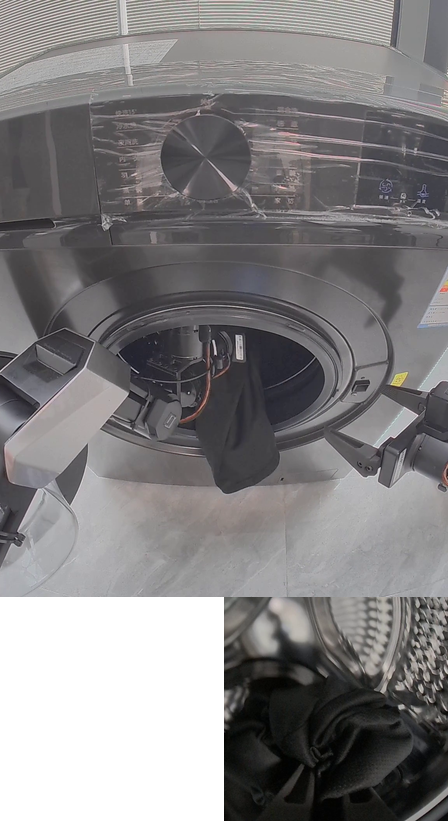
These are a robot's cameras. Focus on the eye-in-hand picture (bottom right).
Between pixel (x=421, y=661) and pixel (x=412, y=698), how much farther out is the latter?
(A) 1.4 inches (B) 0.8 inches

(A) 1.4 inches

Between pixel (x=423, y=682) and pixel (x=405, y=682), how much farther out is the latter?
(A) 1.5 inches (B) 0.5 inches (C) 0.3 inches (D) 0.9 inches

(A) 1.5 inches

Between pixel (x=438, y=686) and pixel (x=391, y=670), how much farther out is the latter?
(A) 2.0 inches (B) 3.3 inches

(B) 3.3 inches

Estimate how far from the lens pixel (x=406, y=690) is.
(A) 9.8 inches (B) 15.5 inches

(A) 9.8 inches

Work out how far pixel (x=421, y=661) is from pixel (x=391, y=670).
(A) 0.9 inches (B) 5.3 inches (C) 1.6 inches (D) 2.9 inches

(D) 2.9 inches

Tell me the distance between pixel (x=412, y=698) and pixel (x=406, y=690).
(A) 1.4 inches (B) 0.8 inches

(B) 0.8 inches

